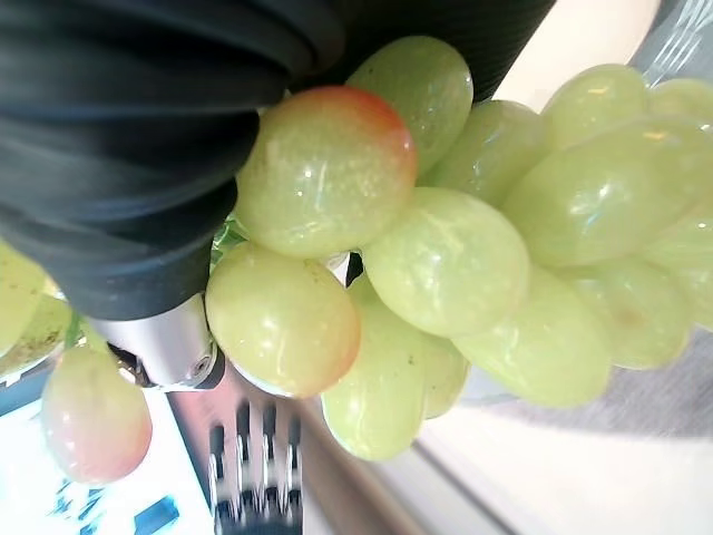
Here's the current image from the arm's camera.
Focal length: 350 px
Depth comparison between the spot at pixel (x=56, y=338) and the spot at pixel (x=515, y=242): which is farther? Return JSON.
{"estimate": "spot at pixel (x=56, y=338)"}
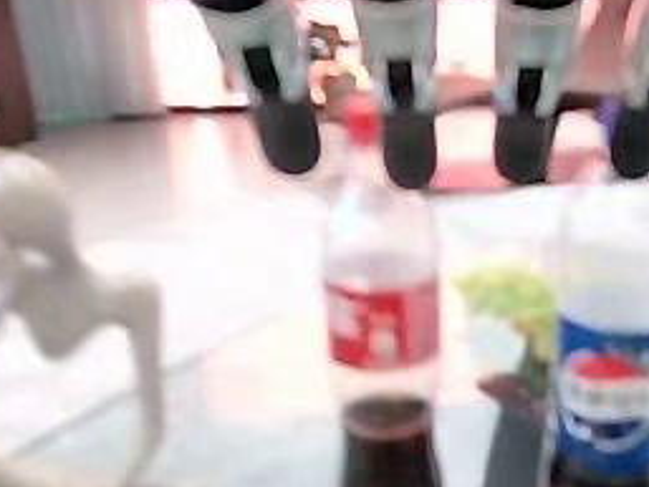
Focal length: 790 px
Depth comparison between the spot at pixel (x=56, y=220) and the spot at pixel (x=526, y=94): which is farther? Return JSON.
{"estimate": "spot at pixel (x=56, y=220)"}
